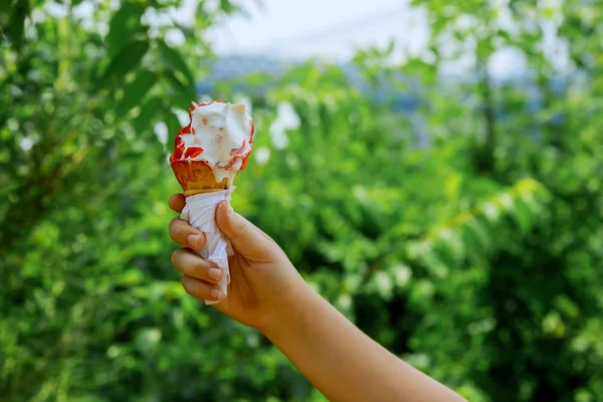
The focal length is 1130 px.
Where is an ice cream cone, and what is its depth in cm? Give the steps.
Position in the image: (197, 178)
Endpoints: (172, 168), (227, 188)
Span in pixels = √((227 − 172)² + (188 − 168)²) = 59 px
Real span ≈ 5.2 cm
Distance from the camera = focal length × real span / span in pixels = 1130 × 5.2 / 59 = 99.6 cm
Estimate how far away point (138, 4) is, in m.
1.186
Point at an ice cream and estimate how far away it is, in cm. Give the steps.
Position in the image: (212, 171)
Endpoints: (206, 302), (214, 103)
Span in pixels = √((214 − 206)² + (302 − 103)²) = 199 px
Real span ≈ 17.6 cm
Distance from the camera = focal length × real span / span in pixels = 1130 × 17.6 / 199 = 99.9 cm
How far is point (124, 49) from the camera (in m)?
1.170
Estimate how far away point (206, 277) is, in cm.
96.5
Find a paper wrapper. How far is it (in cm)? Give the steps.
Position in the image: (211, 231)
Endpoints: (201, 193), (225, 296)
Span in pixels = √((225 − 201)² + (296 − 193)²) = 106 px
Real span ≈ 9.2 cm
Distance from the camera = focal length × real span / span in pixels = 1130 × 9.2 / 106 = 98.1 cm
